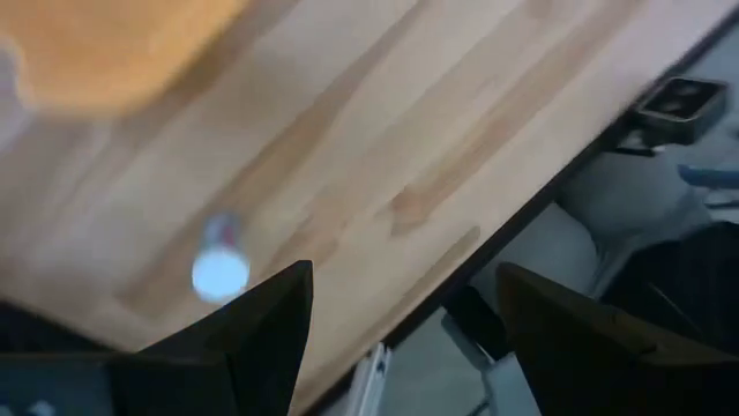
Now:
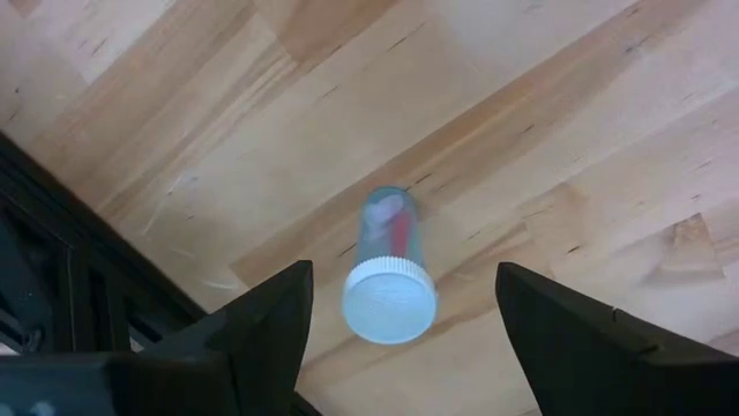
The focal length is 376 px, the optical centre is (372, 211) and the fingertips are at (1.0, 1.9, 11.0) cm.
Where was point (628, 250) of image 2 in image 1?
[376, 217]
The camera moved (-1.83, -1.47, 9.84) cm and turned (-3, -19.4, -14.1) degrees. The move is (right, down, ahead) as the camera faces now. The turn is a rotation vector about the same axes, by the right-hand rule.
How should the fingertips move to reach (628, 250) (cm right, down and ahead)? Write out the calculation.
In image 1: (376, 217)
Lens distortion: small
Without the rotation = (376, 217) rotated by (3, 19.4, 14.1) degrees = (508, 214)
Shift in x = 508 - 628 = -120 px
Pixels from centre = 508 - 372 = 136 px
Depth = (focal length * move right - pixels from centre * move ahead) / shift = (376 * (-1.83) - 136 * 9.84) / (-120) = (-688.08 - 1338.24) / (-120) = -2026.32 / (-120) = 16.9 cm
Right of the camera: about 11.7 cm
Down from the camera: about 1.8 cm
Offset = (right, down, depth) - fingertips = (11.7, 1.8, 16.9) - (1.0, 1.9, 11.0) = (10.7, -0.1, 5.9) cm
Would closing now pinch that exact spot? no
